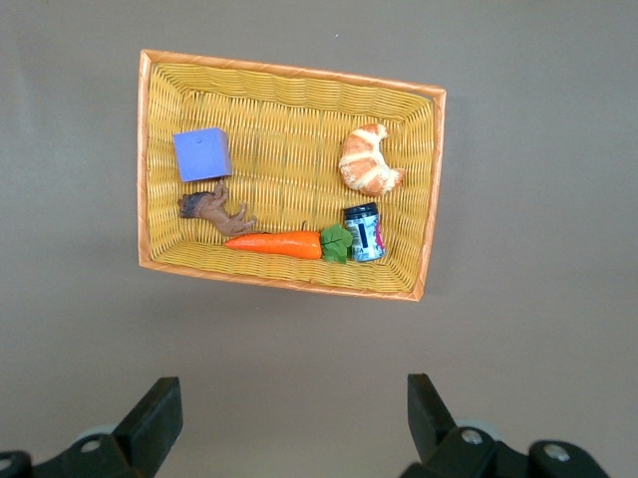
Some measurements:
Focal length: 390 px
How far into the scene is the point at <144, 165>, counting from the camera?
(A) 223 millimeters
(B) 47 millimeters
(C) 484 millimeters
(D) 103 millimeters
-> C
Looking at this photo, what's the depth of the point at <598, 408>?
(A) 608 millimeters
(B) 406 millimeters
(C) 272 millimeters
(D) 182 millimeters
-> A
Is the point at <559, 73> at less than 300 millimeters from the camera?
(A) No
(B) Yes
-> A
